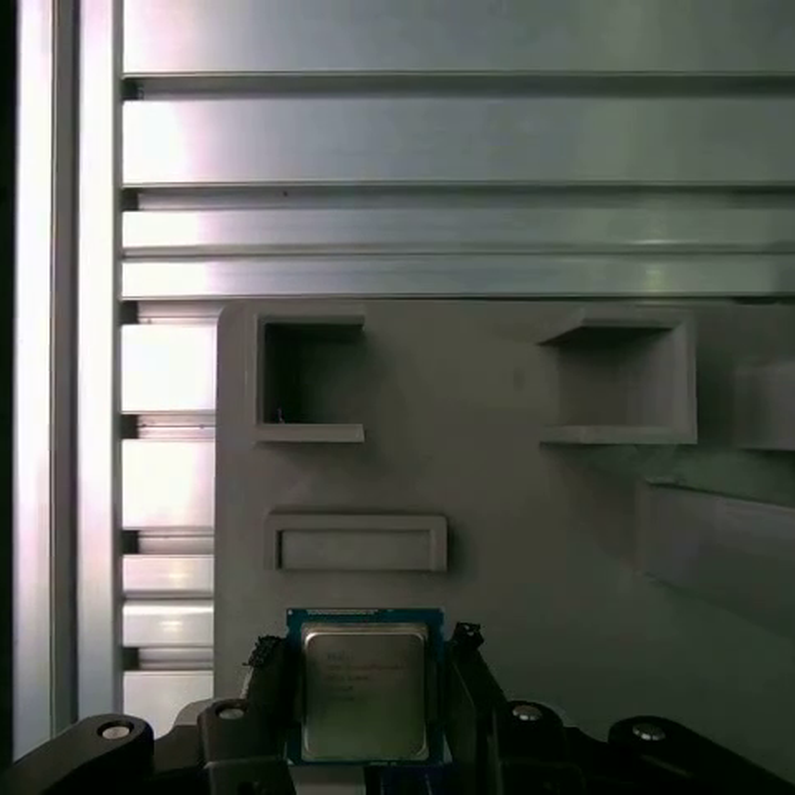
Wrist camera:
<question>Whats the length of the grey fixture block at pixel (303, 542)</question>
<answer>5.7 cm</answer>
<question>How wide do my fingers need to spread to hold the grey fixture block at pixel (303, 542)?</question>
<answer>1.8 cm</answer>
